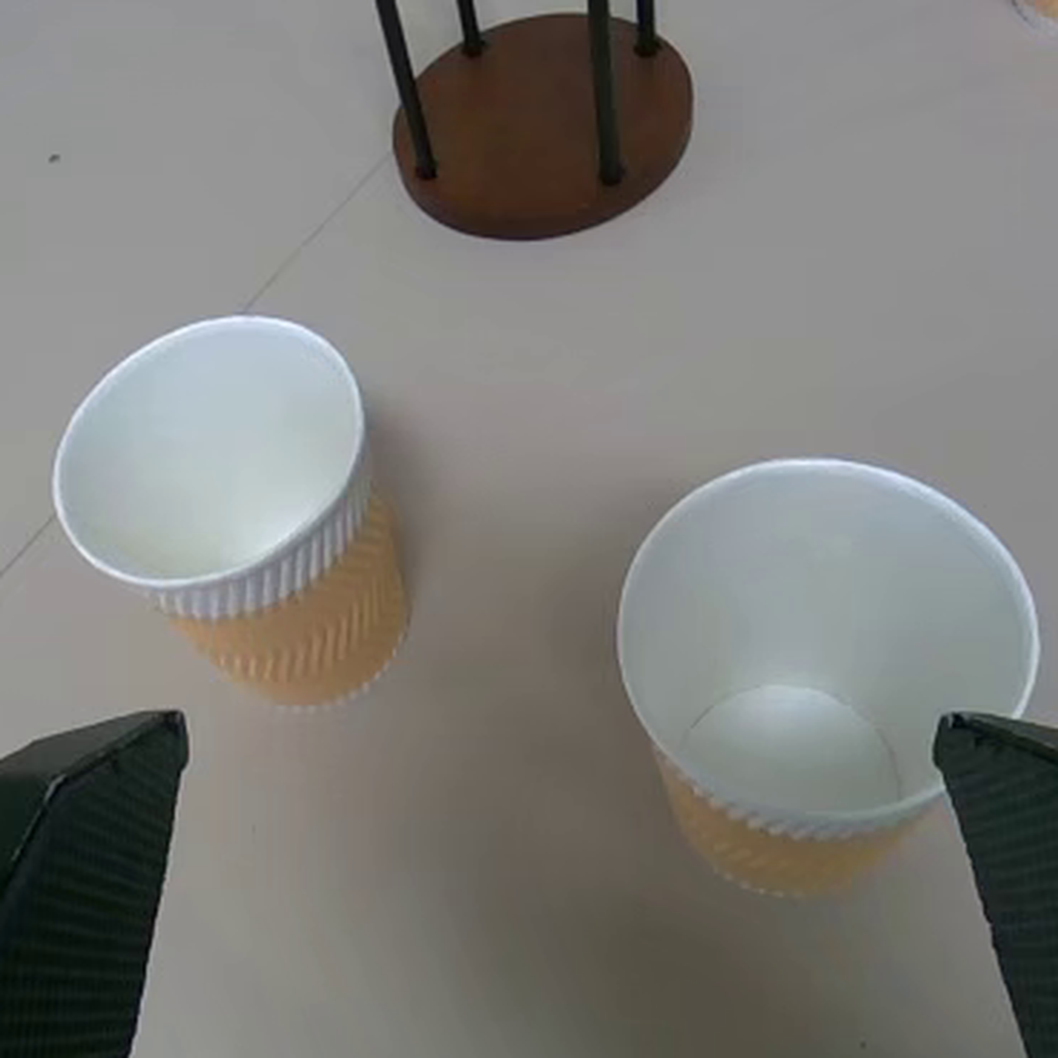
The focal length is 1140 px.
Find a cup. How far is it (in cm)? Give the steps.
Location: (213, 485)
Opposite edges: (112, 373), (406, 613)
Size in pixels = sqrt((406 - 112)^2 + (613 - 373)^2) = 380 px
True size ≈ 9.8 cm
Depth = focal length * true size / size in pixels = 1140 * 9.8 / 380 = 29.4 cm
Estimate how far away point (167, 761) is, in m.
0.101
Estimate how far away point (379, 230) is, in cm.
39.5
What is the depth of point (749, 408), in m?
0.331
